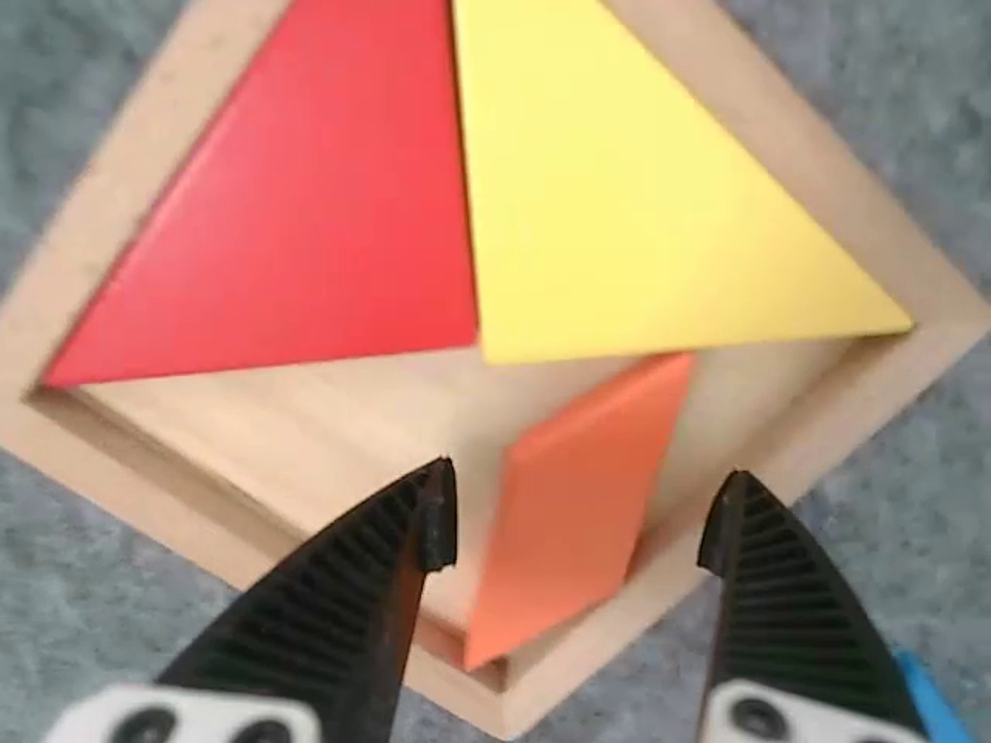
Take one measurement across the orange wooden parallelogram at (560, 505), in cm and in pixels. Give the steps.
Real size ~ 2.7 cm
Endpoints: (501, 486), (640, 532)
Apparent size = sqrt((640 - 501)**2 + (532 - 486)**2) = 146 px
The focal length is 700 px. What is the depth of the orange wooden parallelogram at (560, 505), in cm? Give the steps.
Distance from the camera = focal length * real size / apparent size = 700 * 2.7 / 146 = 12.9 cm
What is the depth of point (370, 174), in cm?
10.1
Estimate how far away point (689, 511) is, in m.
0.131
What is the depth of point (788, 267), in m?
0.109
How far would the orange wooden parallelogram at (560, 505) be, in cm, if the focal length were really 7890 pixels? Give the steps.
Distance from the camera = focal length * real size / apparent size = 7890 * 2.7 / 146 = 145.9 cm
